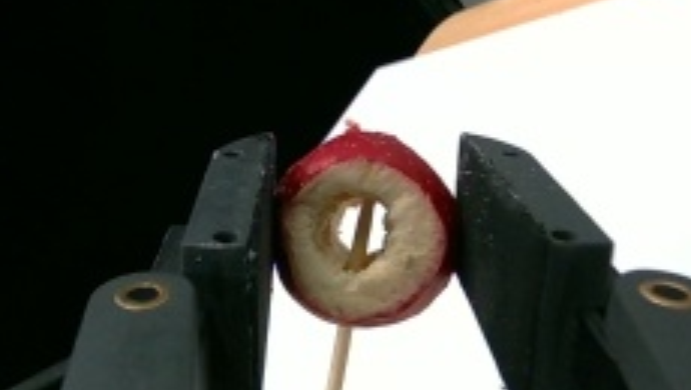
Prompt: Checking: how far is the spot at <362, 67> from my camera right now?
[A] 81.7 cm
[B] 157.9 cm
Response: [B]

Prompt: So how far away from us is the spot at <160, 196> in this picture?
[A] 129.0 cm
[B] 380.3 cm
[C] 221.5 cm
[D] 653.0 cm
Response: [A]

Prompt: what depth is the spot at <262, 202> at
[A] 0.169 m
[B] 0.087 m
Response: [B]

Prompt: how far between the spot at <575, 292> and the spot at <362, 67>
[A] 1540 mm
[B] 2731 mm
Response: [A]

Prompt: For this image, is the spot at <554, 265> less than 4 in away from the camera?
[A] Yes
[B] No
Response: [A]

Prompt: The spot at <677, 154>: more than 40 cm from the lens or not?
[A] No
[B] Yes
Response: [A]

